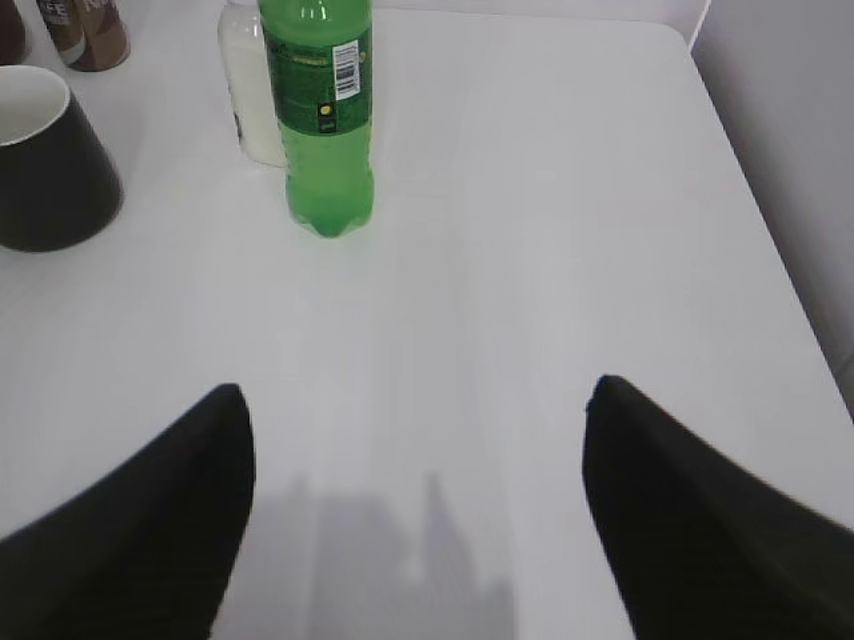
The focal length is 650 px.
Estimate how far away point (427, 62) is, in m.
0.571
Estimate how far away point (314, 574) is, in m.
0.324
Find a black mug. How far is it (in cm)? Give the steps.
Location: (60, 187)
Endpoints: (61, 79), (61, 248)
Size in pixels = 248 − 79 = 169 px
True size ≈ 10.6 cm
Depth = focal length × true size ÷ size in pixels = 650 × 10.6 ÷ 169 = 40.8 cm
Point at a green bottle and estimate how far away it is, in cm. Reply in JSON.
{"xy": [318, 39], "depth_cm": 33.1}
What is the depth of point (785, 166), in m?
0.514
